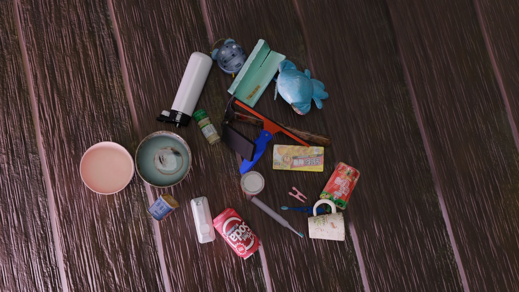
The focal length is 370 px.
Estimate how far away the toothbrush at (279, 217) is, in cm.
110.4
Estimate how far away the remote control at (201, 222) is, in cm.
109.7
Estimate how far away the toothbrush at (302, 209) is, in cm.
111.0
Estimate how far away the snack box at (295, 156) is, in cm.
112.1
